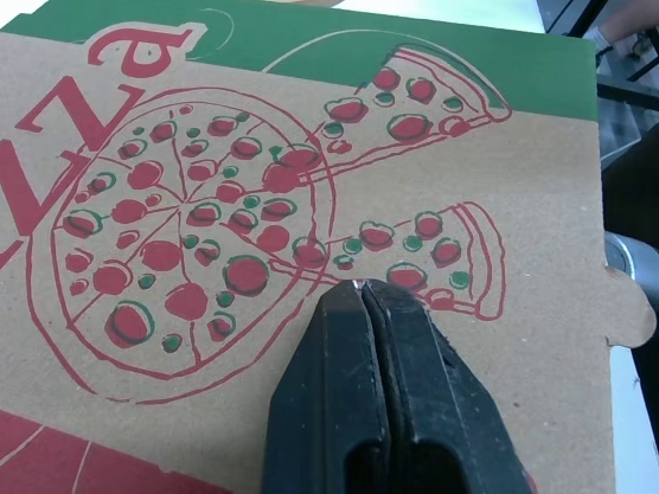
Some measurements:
What's the distance to the spot at (13, 350) from the camera position? approximately 3.8 inches
What depth does the camera see the spot at (468, 223) at? approximately 4.5 inches
Which has the larger distance to the camera, the spot at (120, 141) or the spot at (507, 247)? the spot at (120, 141)
Any idea how far the spot at (13, 350) is from the spot at (253, 211)? approximately 2.4 inches
what depth is the spot at (191, 96) at approximately 5.7 inches
what depth is the spot at (253, 211) at approximately 4.6 inches
